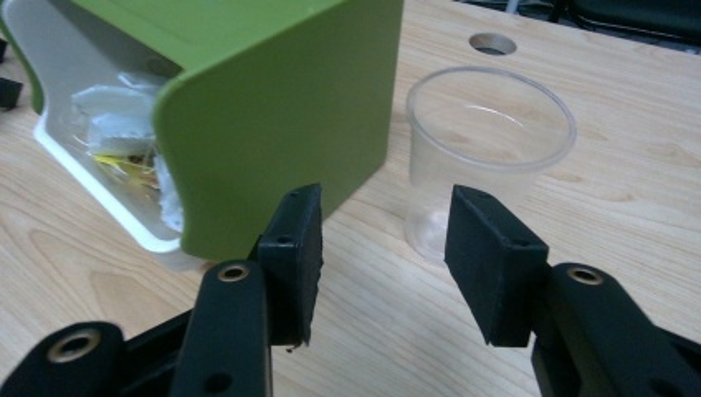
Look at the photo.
(1) What's farther from the viewpoint: the surface at x=296, y=143 or the surface at x=37, y=295?
Solution: the surface at x=37, y=295
(2) Depth reading at the surface at x=290, y=68 in cm?
Solution: 13.6 cm
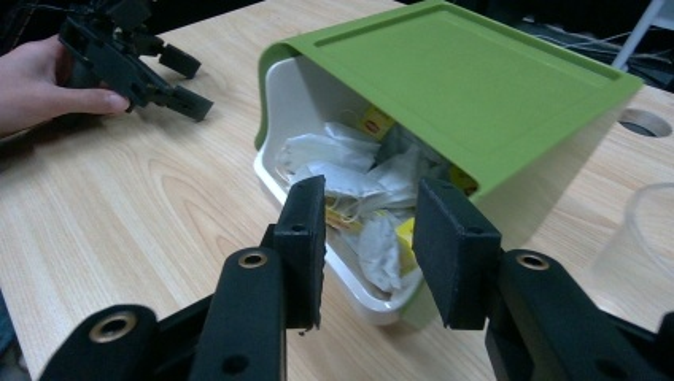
(3) What's farther from the viewpoint: the surface at x=635, y=289 or the surface at x=56, y=94?
Solution: the surface at x=56, y=94
(4) Depth reading at the surface at x=439, y=218 in cm?
Solution: 8.5 cm
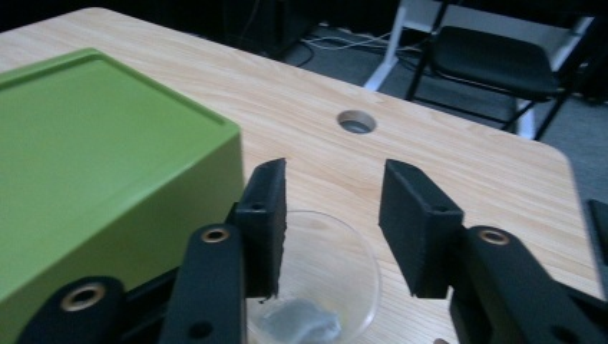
(5) What's farther from the viewpoint: the surface at x=405, y=92 or the surface at x=496, y=144?
Solution: the surface at x=405, y=92
(6) Depth reading at the surface at x=254, y=73 in cm?
Solution: 45.8 cm
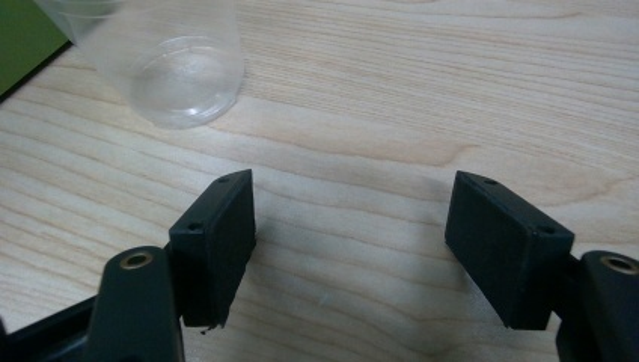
(7) What's farther from the viewpoint: the surface at x=480, y=213 or the surface at x=55, y=236?
Solution: the surface at x=55, y=236
(8) Depth reading at the surface at x=360, y=133 in cm?
Solution: 12.6 cm
